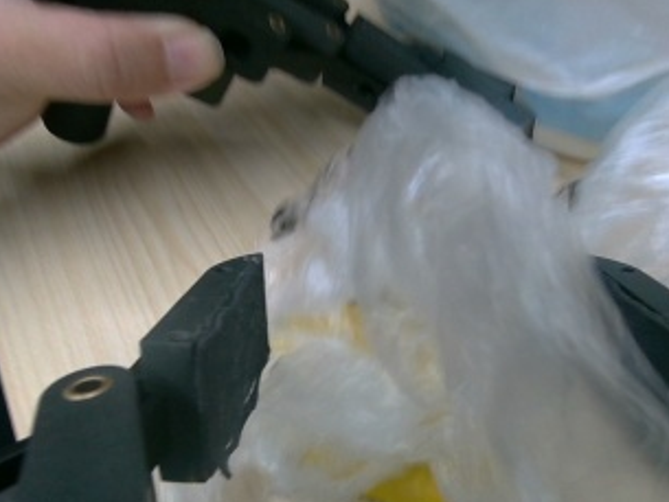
- The spot at pixel <257, 446> — depth, in metres?
- 0.114 m
- depth from camera for the spot at pixel <281, 189>
(Unit: metres)
- 0.194 m
- depth from camera for the spot at pixel <137, 189>
(Unit: metres)
- 0.206 m
- distance camera the spot at pixel <652, 150>
(Unit: metres)
- 0.136 m
- Is the spot at pixel <7, 14> more remote from the camera than the spot at pixel <624, 332>? Write 1 for yes and 0 for no.
- 1
- Would you say the spot at pixel <174, 382> sits under 0.1 m away from the camera? Write 1 for yes and 0 for no.
- 1
- Give an estimate of the distance between the spot at pixel <7, 14> and the spot at pixel <281, 189>. (Unit: metres)
- 0.098 m
